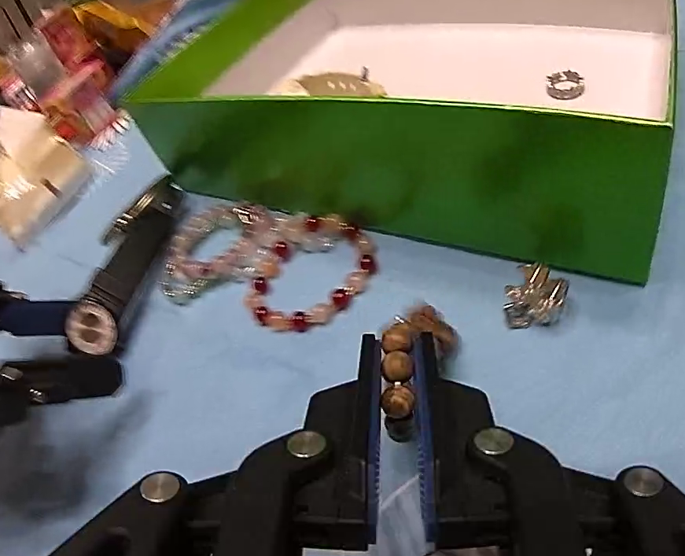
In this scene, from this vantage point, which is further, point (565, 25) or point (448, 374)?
point (565, 25)

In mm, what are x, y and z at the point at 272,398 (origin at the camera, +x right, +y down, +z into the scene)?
(-28, 47, 184)

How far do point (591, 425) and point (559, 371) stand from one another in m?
0.02

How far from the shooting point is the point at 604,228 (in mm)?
140

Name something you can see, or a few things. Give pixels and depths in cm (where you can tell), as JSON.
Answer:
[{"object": "brown wooden bead bracelet", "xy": [400, 367]}, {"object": "small silver charm", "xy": [534, 304], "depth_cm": 16.3}, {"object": "open green box", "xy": [432, 163], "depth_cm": 15.9}, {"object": "black wristwatch", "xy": [109, 296], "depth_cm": 22.6}, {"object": "ring", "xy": [567, 84]}]

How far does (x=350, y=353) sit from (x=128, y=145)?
0.30m

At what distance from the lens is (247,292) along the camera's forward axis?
0.733ft

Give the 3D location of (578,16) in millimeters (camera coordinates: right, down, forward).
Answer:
(151, -169, 255)

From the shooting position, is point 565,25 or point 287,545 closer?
point 287,545

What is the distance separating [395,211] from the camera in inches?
7.63

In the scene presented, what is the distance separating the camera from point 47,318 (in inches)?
8.44

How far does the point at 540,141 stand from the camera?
0.13 meters

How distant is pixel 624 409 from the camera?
0.13 meters

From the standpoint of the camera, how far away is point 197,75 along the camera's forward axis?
0.933 feet

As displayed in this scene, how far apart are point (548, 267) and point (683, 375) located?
6.6 cm

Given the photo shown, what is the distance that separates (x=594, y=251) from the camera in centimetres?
15.2

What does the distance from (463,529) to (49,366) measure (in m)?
0.16
